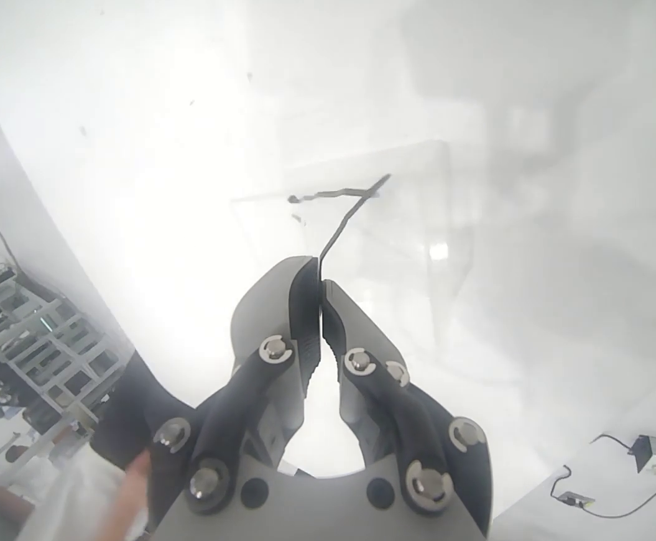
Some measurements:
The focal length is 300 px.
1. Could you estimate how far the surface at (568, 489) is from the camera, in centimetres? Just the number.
118.2
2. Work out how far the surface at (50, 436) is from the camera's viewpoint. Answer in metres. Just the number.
2.946
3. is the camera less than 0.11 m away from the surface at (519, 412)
no
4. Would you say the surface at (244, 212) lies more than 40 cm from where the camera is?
no
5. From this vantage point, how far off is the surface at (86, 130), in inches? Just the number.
9.5
